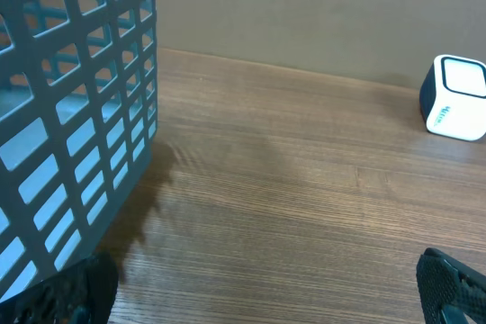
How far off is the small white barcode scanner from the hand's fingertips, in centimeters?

About 44.7 cm straight-line.

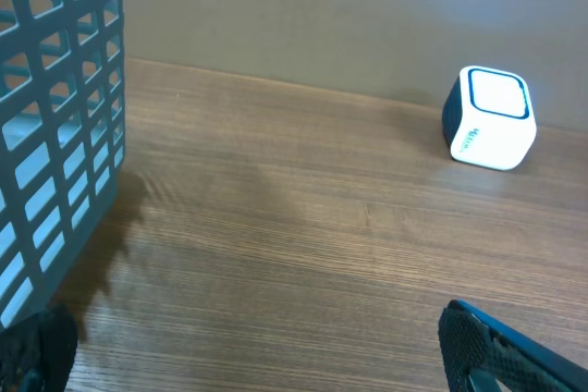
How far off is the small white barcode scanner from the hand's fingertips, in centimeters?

About 44.6 cm straight-line.

